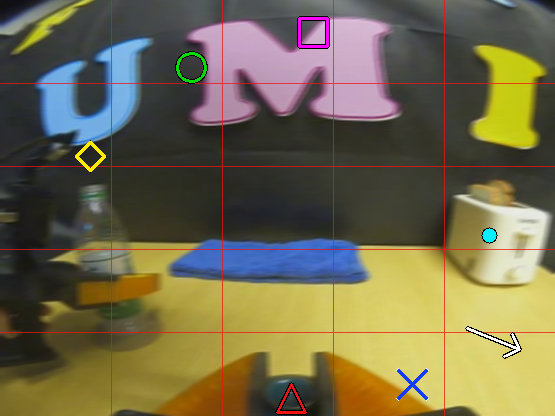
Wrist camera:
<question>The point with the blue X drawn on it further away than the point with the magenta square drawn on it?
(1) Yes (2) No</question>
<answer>2</answer>
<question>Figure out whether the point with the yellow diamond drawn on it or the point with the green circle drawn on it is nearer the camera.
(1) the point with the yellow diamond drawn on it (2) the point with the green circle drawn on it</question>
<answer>2</answer>
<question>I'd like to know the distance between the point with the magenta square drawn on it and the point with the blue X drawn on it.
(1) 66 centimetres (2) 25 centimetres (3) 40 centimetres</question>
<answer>1</answer>
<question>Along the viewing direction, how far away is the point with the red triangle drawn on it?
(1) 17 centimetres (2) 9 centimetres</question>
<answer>2</answer>
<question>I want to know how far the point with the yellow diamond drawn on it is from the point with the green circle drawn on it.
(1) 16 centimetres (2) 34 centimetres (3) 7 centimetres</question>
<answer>2</answer>
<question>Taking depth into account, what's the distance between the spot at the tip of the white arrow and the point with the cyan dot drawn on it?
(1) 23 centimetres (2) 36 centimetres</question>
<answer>1</answer>
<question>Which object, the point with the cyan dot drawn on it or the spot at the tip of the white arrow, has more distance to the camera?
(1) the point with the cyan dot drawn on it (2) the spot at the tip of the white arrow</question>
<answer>1</answer>
